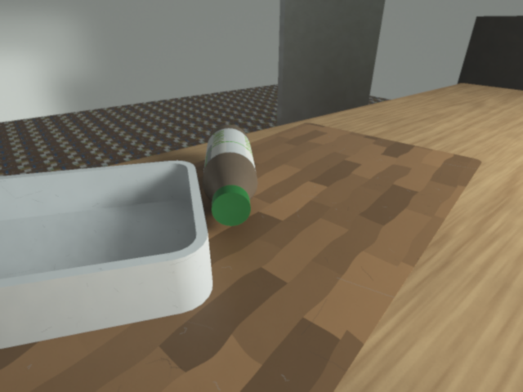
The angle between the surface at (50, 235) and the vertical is 90°.
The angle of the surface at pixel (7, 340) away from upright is 0°.
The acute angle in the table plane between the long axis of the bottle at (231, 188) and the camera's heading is 6°.
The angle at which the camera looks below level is 29°.
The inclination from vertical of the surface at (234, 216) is 0°.
